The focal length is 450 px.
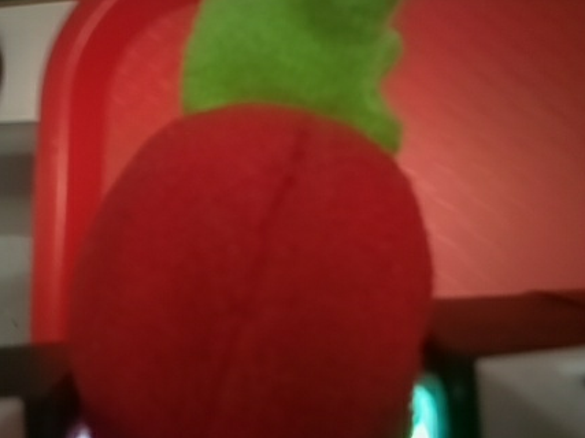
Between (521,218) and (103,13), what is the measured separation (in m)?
0.144

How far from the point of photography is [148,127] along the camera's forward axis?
0.470 ft

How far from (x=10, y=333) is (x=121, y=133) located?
0.418 feet

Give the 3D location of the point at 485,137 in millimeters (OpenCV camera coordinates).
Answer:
(62, -26, 147)

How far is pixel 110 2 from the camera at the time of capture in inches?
5.07

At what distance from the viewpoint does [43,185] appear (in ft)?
0.417

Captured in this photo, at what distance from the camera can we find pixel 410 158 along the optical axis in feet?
0.479

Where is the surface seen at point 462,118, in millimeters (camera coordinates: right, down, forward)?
(54, -32, 147)

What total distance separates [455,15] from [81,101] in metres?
0.123

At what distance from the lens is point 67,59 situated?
12.7cm

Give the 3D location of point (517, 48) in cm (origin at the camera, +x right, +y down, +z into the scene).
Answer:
(7.4, -5.5, 14.9)

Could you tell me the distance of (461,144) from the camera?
14.7 centimetres

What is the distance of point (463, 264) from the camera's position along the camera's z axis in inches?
5.72

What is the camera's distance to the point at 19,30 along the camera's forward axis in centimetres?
15.0

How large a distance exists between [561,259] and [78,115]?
0.157 meters

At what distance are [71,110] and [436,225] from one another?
11.7 centimetres

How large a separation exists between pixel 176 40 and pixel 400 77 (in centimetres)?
7.4

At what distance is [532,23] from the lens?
0.149 m
